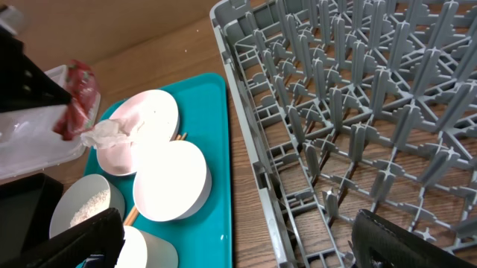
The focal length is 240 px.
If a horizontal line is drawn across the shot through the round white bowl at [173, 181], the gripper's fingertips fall below it.
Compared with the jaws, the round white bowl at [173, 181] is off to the left.
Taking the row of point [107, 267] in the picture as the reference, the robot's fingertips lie above it.
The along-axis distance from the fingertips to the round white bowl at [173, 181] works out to 24.2 centimeters.
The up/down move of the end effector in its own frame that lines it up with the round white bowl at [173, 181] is 15.6 centimeters down.
